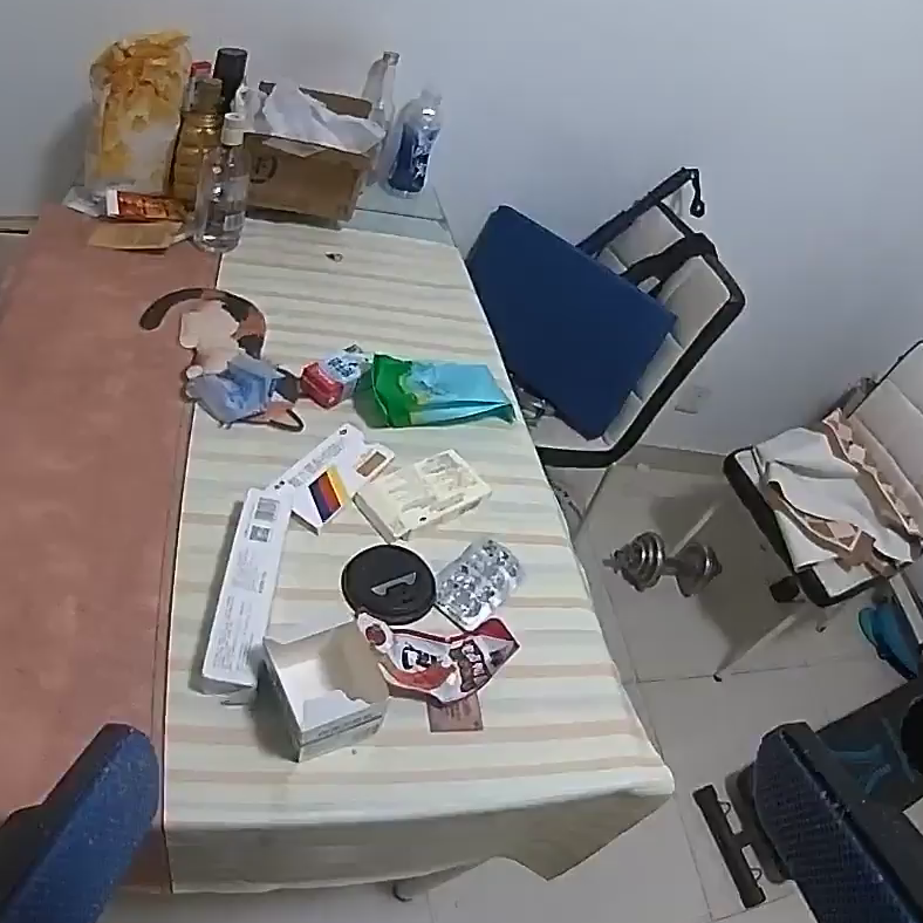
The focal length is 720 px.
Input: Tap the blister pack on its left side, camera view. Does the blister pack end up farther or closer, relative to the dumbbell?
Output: closer
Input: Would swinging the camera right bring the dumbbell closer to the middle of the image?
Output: yes
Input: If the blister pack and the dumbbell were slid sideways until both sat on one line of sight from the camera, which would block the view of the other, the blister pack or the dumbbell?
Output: the blister pack
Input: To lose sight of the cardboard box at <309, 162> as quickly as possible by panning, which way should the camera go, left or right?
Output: right
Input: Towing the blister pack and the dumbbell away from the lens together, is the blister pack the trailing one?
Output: yes
